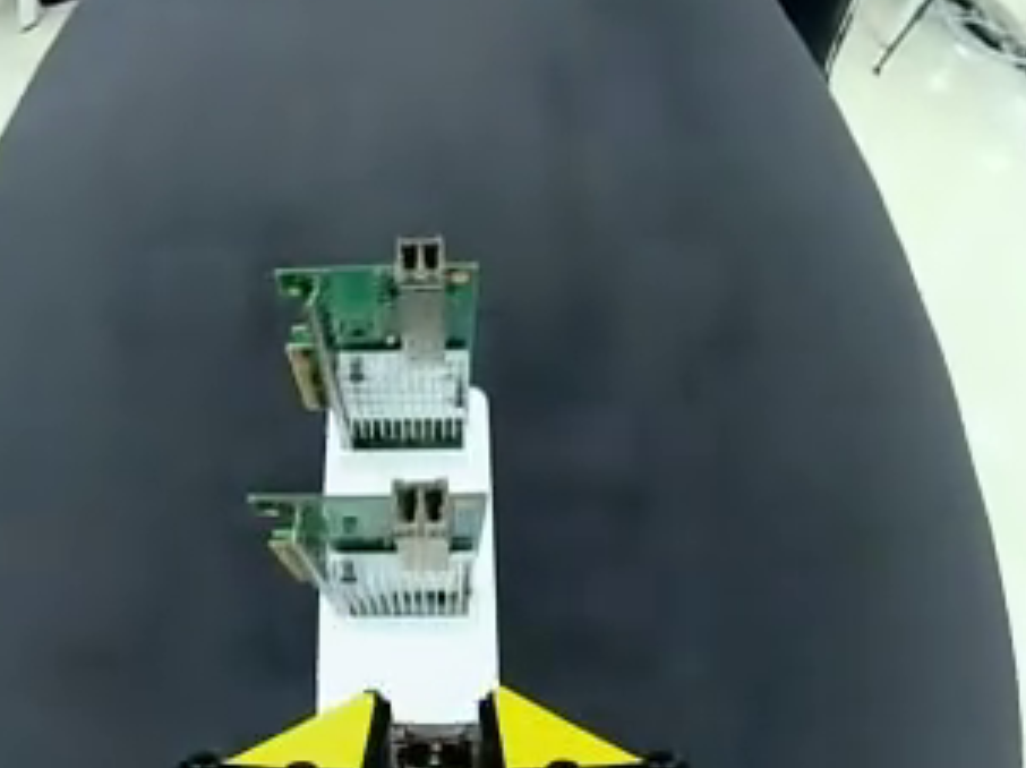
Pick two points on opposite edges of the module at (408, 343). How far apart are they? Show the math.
Actual span ≈ 6.6 cm
Endpoints: (290, 343), (473, 343)
Apparent span = 473 - 290 = 183 px
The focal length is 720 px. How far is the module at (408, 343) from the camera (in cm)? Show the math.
Distance = focal length · actual span / apparent span = 720 · 6.6 / 183 = 26.0 cm
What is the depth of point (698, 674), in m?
0.30
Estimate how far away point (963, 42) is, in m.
1.88
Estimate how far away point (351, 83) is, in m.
0.47
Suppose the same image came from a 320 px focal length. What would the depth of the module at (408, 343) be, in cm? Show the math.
Distance = focal length · actual span / apparent span = 320 · 6.6 / 183 = 11.5 cm
